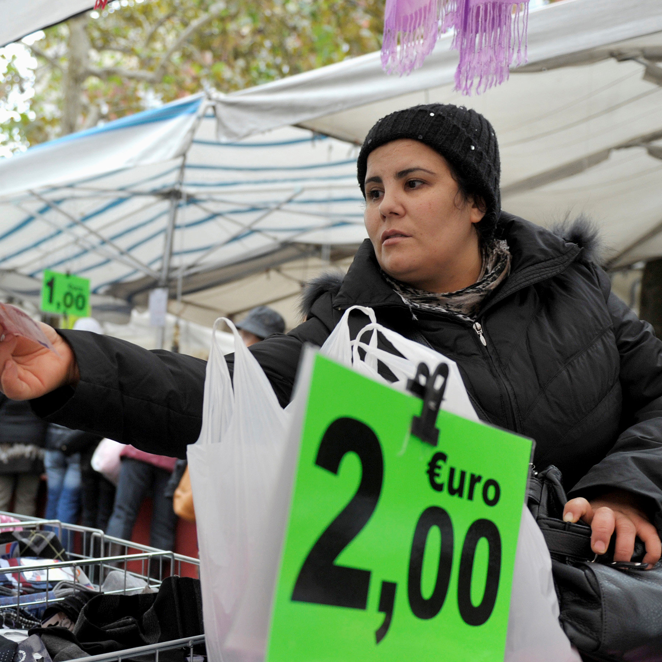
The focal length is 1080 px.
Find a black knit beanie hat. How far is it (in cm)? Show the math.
Location: (449, 144)
Edge pixels: (386, 115), (497, 177)
Span in the image = √((497 - 386)² + (177 - 115)²) = 127 px
Real span ≈ 18.8 cm
Distance = focal length × real span / span in the image = 1080 × 18.8 / 127 = 159.9 cm
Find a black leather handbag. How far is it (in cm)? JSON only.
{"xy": [640, 599], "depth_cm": 129.2}
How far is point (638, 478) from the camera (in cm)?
137.4
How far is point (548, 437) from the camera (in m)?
1.492
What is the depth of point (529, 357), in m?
1.510
